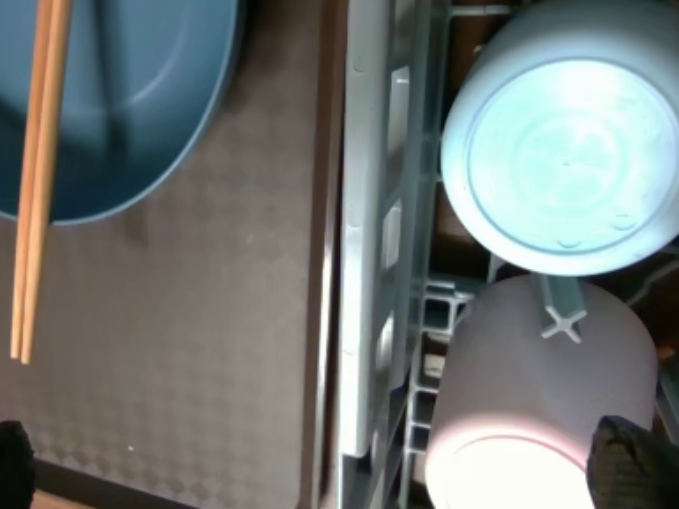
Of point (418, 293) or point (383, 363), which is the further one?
point (418, 293)

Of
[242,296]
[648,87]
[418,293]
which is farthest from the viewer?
[242,296]

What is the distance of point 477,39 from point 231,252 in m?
0.145

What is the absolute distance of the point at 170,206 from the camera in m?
0.279

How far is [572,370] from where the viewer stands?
0.173 metres

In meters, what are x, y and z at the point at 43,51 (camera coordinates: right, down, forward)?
(-0.121, -0.083, 0.224)

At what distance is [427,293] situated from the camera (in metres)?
0.245

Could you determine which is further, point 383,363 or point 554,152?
point 383,363

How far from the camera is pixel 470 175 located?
0.141 meters

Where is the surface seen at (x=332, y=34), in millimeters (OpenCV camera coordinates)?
(-3, -89, 230)

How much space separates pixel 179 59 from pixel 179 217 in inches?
2.98

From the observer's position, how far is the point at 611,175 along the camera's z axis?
128mm

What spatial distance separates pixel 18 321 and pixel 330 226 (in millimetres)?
145

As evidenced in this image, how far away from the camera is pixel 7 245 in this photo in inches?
12.40

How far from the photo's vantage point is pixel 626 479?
84 millimetres

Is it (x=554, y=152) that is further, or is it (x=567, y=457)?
(x=567, y=457)

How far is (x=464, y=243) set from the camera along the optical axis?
0.801ft

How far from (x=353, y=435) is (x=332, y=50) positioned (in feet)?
0.491

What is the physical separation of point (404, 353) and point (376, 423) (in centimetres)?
4.1

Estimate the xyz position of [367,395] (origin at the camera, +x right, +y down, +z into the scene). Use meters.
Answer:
(0.008, 0.043, 0.174)

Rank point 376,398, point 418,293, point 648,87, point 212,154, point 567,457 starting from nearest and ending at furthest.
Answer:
point 648,87 < point 567,457 < point 376,398 < point 418,293 < point 212,154

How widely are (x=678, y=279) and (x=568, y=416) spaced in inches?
3.82

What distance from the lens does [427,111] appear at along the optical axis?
0.661 ft
